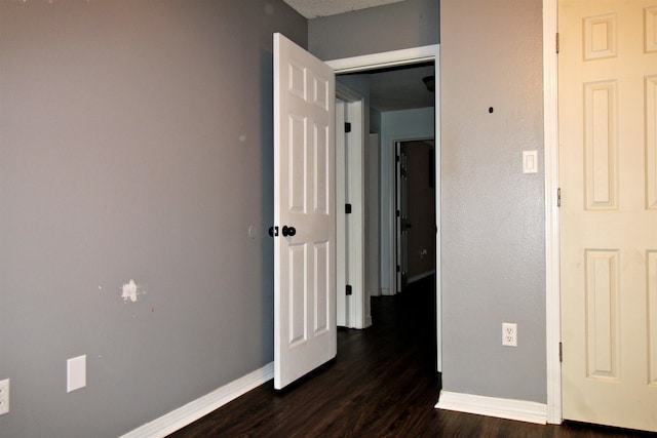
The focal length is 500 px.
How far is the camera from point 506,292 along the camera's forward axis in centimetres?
247

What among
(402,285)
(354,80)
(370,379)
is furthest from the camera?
(402,285)

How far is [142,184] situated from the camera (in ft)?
6.93

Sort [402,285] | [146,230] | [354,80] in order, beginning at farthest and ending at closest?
[402,285]
[354,80]
[146,230]

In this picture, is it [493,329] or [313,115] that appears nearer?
[493,329]

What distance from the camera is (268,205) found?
3.00 m

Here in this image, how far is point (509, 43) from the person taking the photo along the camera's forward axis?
97.1 inches

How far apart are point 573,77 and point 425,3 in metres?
1.15

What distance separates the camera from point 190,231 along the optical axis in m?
2.38

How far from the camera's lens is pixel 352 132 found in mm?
4340

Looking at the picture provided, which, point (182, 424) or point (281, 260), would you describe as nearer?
point (182, 424)

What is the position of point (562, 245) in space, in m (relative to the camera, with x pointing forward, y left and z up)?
(2.37, -1.11, -0.13)

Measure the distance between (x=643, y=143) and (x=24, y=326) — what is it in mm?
2600

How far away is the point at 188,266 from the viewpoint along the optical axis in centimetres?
237

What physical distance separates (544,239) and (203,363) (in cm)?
177

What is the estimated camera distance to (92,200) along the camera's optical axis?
1.89 m

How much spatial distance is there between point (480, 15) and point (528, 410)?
1972 millimetres

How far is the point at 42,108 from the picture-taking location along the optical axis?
171cm

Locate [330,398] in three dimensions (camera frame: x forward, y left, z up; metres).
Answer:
(2.66, -0.01, -0.96)

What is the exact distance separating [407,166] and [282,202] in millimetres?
4857

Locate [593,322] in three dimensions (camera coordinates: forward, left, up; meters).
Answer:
(2.31, -1.24, -0.48)

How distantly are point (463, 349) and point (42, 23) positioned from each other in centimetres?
231
